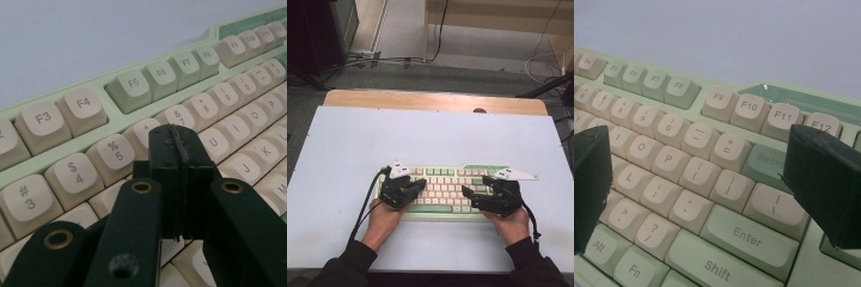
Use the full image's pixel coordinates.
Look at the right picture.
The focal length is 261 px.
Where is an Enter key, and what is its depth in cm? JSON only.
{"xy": [750, 230], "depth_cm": 11.3}
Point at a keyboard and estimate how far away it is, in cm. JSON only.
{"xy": [738, 108], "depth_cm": 14.7}
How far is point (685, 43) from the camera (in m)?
0.242
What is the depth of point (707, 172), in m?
0.137
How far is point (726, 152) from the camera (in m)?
0.138
